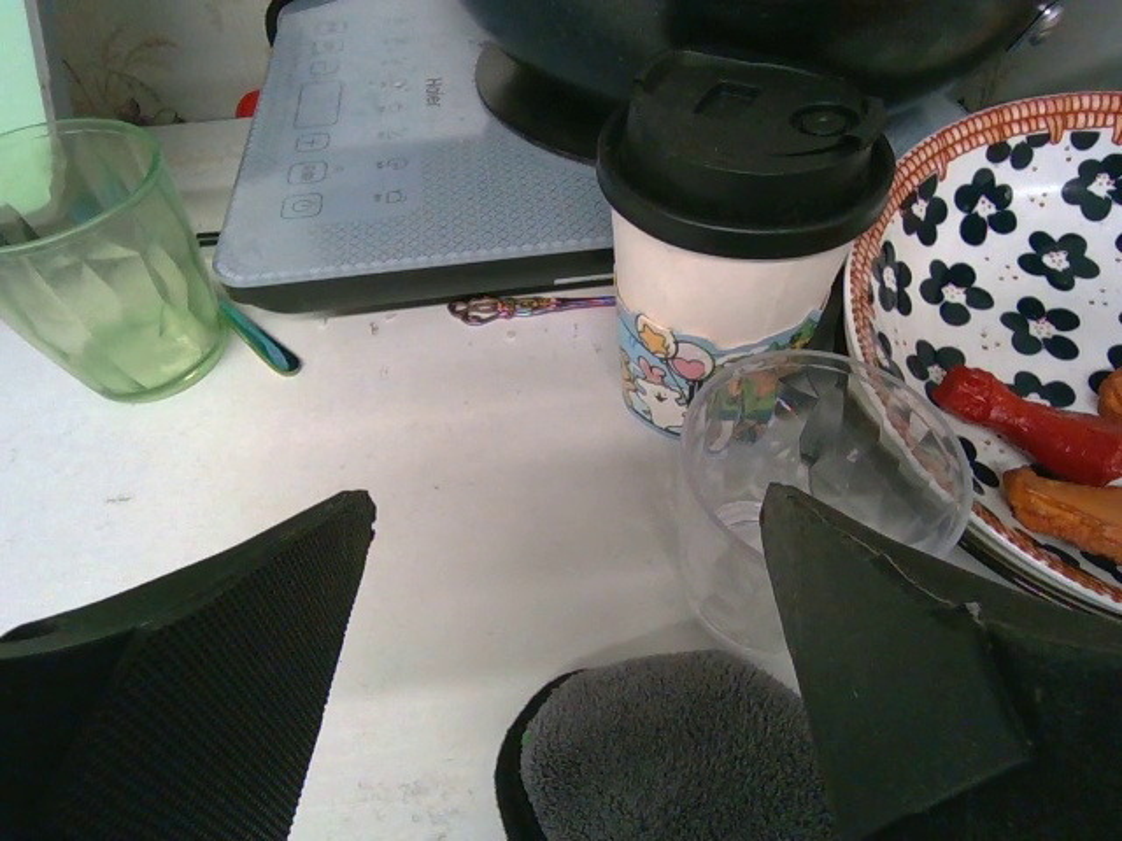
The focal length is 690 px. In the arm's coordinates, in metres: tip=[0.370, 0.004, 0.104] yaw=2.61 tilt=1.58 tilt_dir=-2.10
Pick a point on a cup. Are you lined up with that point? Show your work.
Cup: pixel (107, 288)
Going straight down, the gripper lands at: (561, 672)
Error right in the picture ≈ -0.160 m
Error up in the picture ≈ 0.112 m
Picture right, in the arm's axes = (cos(yaw), sin(yaw)) = (cos(2.61), sin(2.61)) = (-0.862, 0.507)
Picture up, in the arm's axes = (-sin(yaw), cos(yaw)) = (-0.507, -0.862)
Move = error right · picture right + error up · picture up = -0.160 · (-0.862, 0.507) + 0.112 · (-0.507, -0.862) = (0.081, -0.178) m
New position = tip + move = (0.370, 0.004) + (0.081, -0.178) = (0.451, -0.174) m
Length of the move = √(0.081² + (-0.178)²) = 0.196 m
Lined up (within 0.02 m)? 0.196 ≥ 0.02, so no
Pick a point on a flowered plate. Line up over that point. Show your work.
Flowered plate: pixel (987, 267)
Going straight down, the gripper lands at: (561, 672)
Error right in the picture ≈ 0.171 m
Error up in the picture ≈ 0.141 m
Picture right, in the arm's axes = (cos(yaw), sin(yaw)) = (cos(2.61), sin(2.61)) = (-0.862, 0.507)
Picture up, in the arm's axes = (-sin(yaw), cos(yaw)) = (-0.507, -0.862)
Move = error right · picture right + error up · picture up = 0.171 · (-0.862, 0.507) + 0.141 · (-0.507, -0.862) = (-0.219, -0.035) m
New position = tip + move = (0.370, 0.004) + (-0.219, -0.035) = (0.151, -0.031) m
Length of the move = √((-0.219)² + (-0.035)²) = 0.222 m
Lined up to begin with (within 0.02 m)? 0.222 ≥ 0.02, so no
